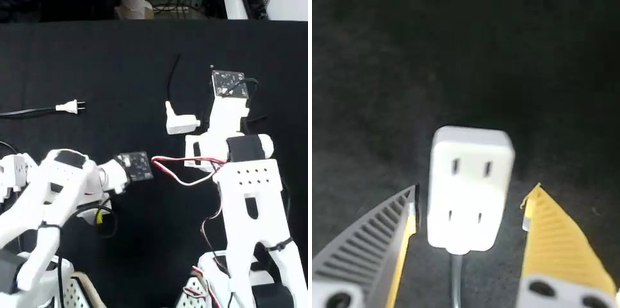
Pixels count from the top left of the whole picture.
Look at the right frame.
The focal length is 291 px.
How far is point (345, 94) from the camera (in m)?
0.125
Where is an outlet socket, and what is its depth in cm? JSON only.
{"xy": [472, 161], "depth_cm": 11.0}
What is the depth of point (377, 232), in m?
0.097
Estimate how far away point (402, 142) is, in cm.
13.0
